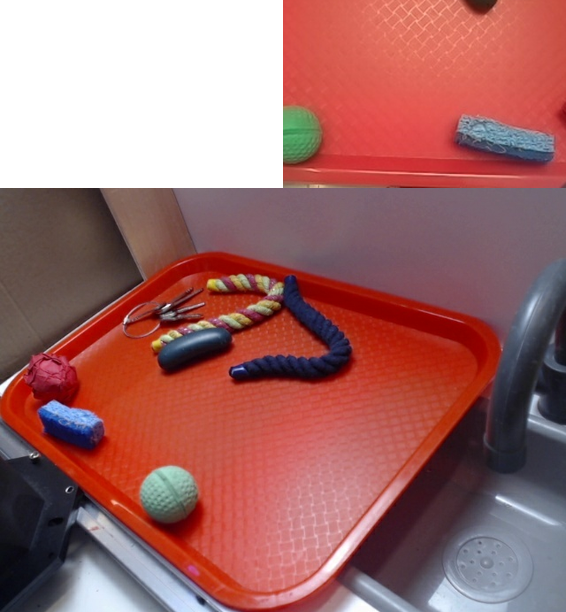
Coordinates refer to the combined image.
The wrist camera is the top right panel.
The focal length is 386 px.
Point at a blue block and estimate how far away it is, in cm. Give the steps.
Position in the image: (504, 137)
Opposite edges: (457, 128), (555, 150)
Apparent span = sqrt((555 - 457)**2 + (150 - 128)**2) = 100 px
Real span ~ 6.6 cm
Depth = focal length * real span / apparent span = 386 * 6.6 / 100 = 25.5 cm
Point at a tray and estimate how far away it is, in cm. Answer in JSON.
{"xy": [389, 167], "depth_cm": 26.6}
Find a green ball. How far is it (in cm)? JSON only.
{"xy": [294, 132], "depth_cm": 25.1}
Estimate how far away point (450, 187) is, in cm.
26.1
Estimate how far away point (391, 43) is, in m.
0.284
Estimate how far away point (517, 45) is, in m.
0.284
